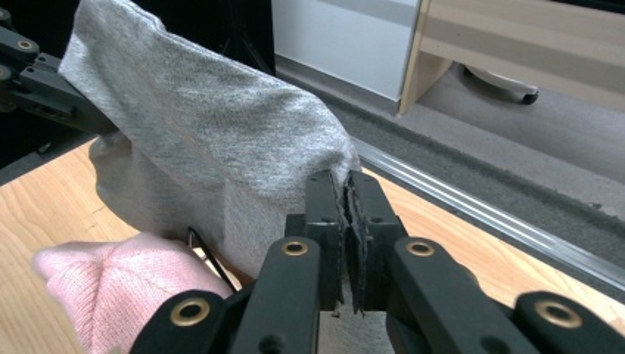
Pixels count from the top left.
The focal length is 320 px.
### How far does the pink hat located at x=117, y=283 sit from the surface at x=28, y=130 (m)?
1.542 metres

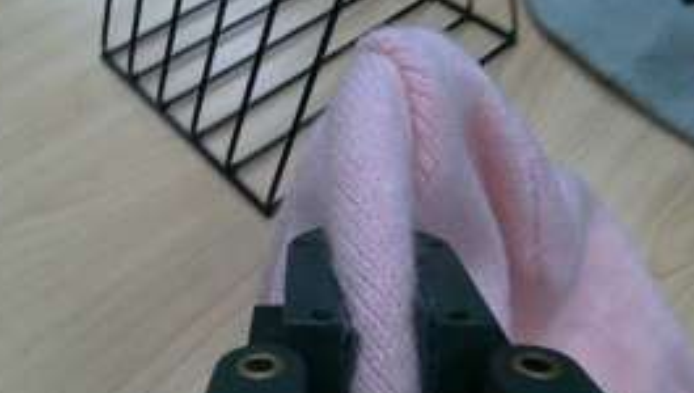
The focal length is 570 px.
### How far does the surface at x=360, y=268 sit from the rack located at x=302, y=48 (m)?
0.271 metres

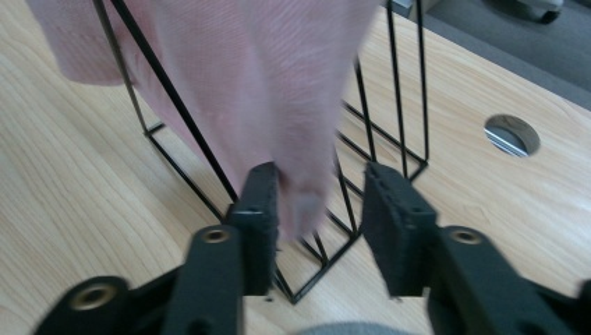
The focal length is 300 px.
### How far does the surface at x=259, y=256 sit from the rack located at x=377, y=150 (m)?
0.210 metres

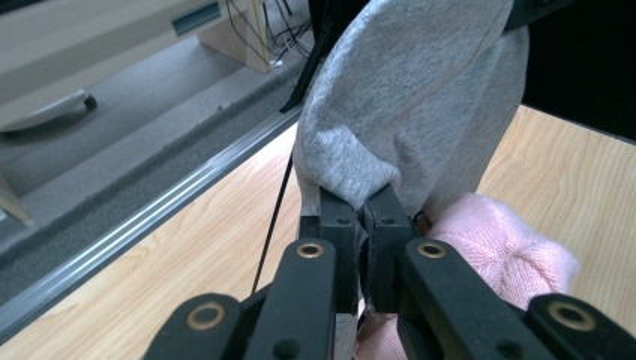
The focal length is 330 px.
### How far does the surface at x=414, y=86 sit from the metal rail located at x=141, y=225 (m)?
1.176 metres

